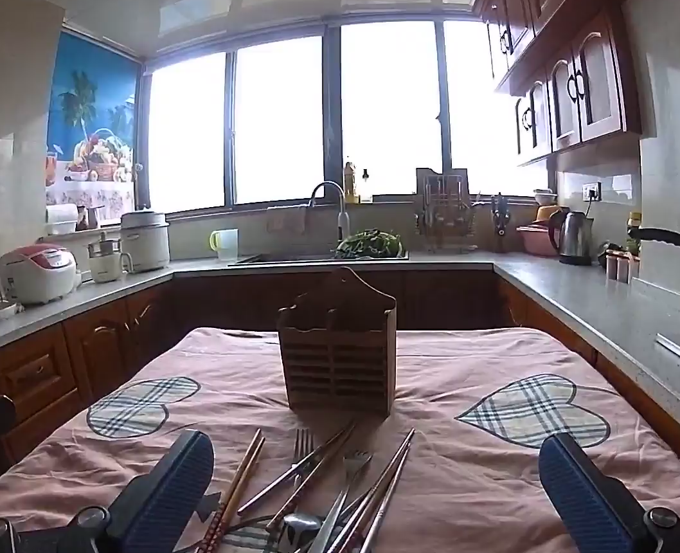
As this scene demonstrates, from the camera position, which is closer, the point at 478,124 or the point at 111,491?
the point at 111,491

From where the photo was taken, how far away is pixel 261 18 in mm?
2045

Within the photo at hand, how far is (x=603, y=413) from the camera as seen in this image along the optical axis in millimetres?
346

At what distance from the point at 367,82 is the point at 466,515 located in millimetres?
2246

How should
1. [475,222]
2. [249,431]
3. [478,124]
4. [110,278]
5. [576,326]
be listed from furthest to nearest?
1. [478,124]
2. [475,222]
3. [110,278]
4. [576,326]
5. [249,431]

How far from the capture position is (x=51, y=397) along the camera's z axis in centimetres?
94.6

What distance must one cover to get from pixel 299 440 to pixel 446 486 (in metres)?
0.183

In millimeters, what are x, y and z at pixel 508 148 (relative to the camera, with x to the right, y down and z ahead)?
(921, -739, 1993)

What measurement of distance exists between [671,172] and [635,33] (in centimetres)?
39.8

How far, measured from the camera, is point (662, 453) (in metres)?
0.255

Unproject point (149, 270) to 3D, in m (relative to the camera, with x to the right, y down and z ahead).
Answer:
(-0.936, -0.049, 1.787)

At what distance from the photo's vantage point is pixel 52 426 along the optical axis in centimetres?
92.0

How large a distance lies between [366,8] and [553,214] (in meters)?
1.610

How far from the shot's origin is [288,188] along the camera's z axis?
2325 millimetres

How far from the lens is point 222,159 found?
2.347m

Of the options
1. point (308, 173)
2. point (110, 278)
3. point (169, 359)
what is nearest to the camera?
point (169, 359)

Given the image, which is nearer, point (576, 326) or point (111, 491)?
point (111, 491)

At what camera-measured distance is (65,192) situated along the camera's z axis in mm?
1770

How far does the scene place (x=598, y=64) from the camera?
0.873 metres

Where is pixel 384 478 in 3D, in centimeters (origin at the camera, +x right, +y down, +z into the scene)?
(4.0, 19.2, 34.2)

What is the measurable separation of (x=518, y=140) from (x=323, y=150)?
1091 mm

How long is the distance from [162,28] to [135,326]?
192.5cm

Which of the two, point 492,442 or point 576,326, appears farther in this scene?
point 576,326
